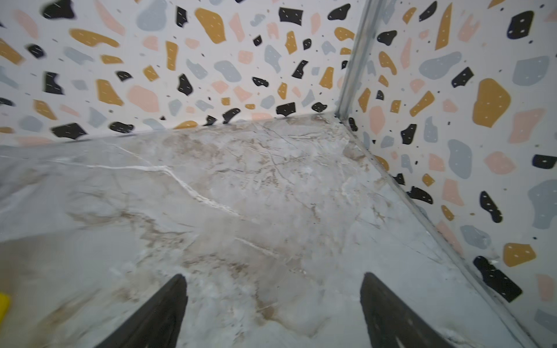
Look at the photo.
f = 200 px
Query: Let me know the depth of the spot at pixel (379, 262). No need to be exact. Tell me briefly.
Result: The estimated depth of the spot at pixel (379, 262) from the camera is 0.27 metres.
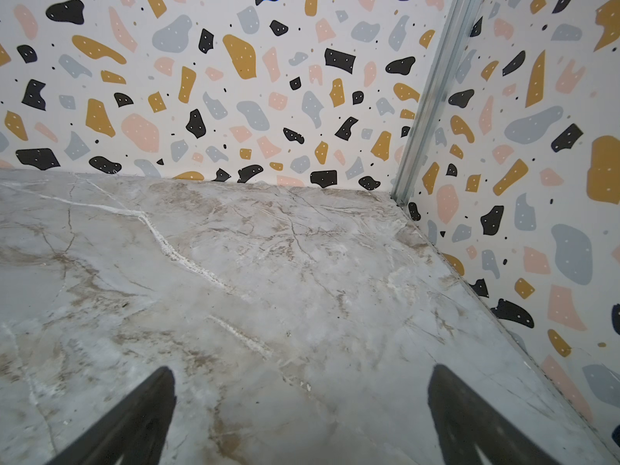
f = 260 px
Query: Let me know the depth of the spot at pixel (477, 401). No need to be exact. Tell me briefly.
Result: The estimated depth of the spot at pixel (477, 401) from the camera is 0.08 metres.
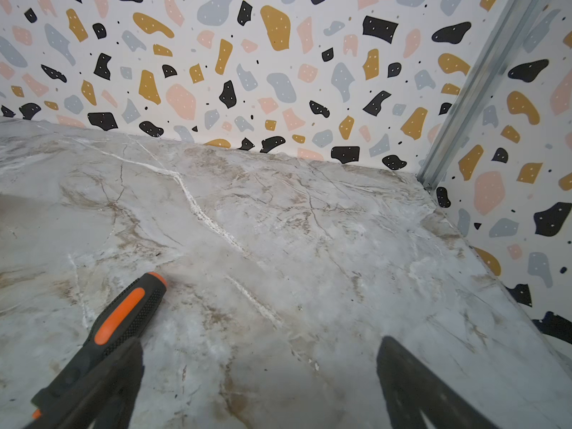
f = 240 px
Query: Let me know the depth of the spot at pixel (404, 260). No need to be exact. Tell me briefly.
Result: The estimated depth of the spot at pixel (404, 260) from the camera is 0.30 metres.
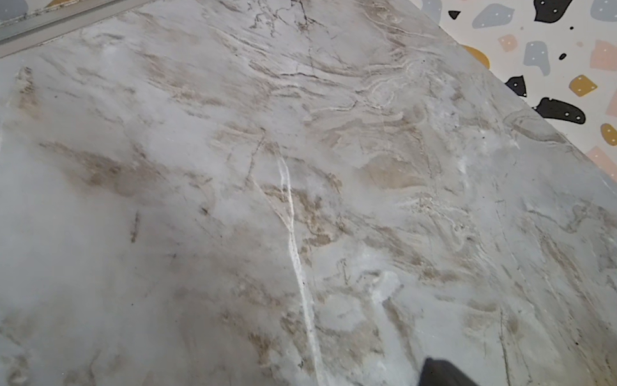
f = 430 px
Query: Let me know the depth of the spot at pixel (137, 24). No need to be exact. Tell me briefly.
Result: The estimated depth of the spot at pixel (137, 24) from the camera is 0.27 metres.
